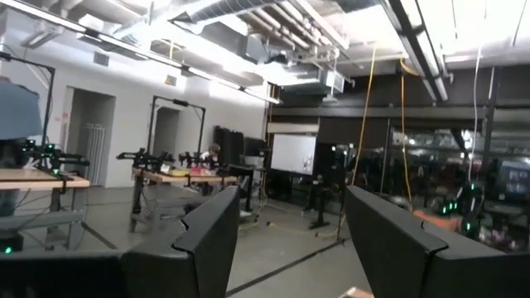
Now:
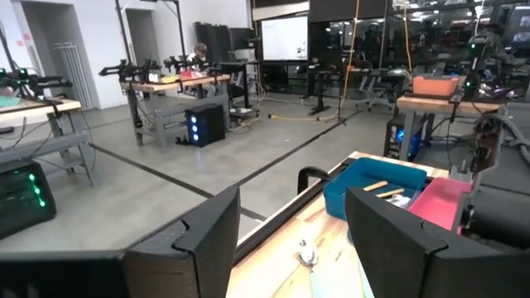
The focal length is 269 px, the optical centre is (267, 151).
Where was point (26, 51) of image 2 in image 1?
[59, 127]
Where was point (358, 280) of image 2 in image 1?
out of view
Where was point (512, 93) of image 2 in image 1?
[513, 243]
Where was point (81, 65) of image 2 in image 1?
[102, 146]
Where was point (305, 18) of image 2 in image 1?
[314, 138]
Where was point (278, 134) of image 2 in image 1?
[274, 244]
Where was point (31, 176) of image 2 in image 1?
[8, 250]
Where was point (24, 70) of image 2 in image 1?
[52, 145]
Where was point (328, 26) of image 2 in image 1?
[334, 145]
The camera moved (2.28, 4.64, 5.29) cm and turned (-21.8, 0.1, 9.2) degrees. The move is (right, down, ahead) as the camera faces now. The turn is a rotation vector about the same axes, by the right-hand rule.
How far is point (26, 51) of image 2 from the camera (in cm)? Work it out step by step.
In image 1: (59, 127)
Lens distortion: small
With the camera's turn undone = (59, 127) rotated by (21.8, -0.1, -9.2) degrees = (30, 54)
Disparity in x = 30 - 26 = 4 px, too small to triangulate
Depth by eye ~ 488.3 cm
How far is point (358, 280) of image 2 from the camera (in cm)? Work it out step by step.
In image 1: out of view, so can't triangulate
Depth by eye ~ 47.0 cm
